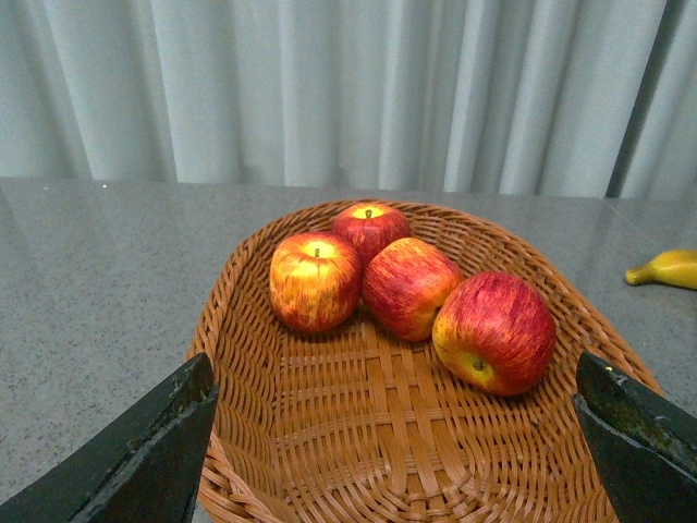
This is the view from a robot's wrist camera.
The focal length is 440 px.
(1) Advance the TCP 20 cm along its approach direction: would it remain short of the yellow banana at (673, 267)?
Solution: Yes
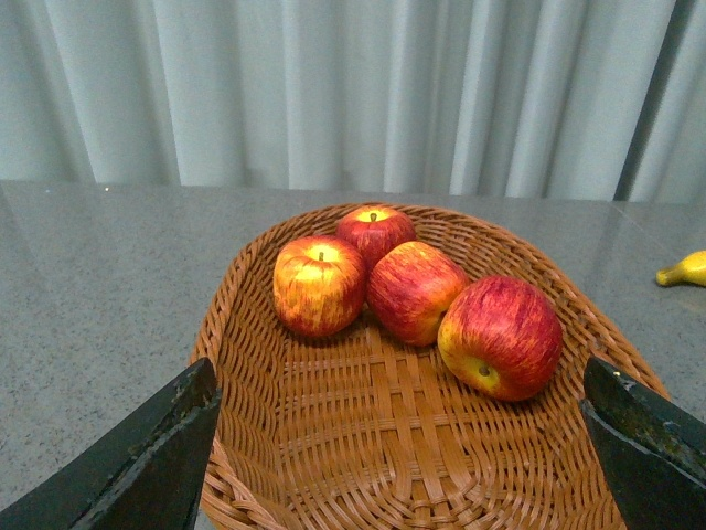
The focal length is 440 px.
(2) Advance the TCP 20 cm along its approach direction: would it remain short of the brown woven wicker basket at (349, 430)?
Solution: No
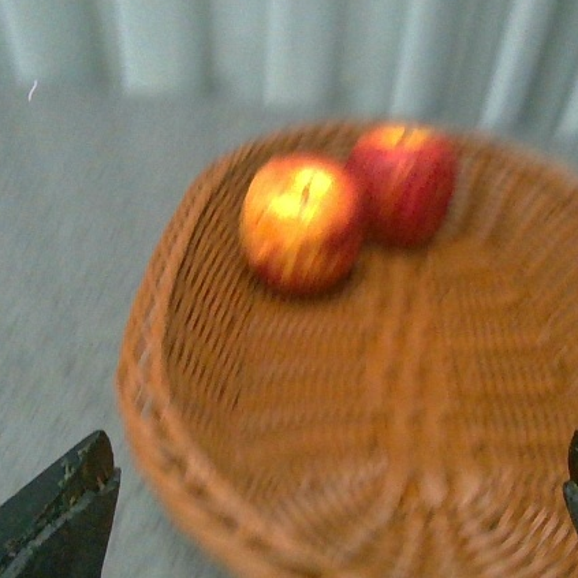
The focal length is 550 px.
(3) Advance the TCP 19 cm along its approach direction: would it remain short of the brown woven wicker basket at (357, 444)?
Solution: No
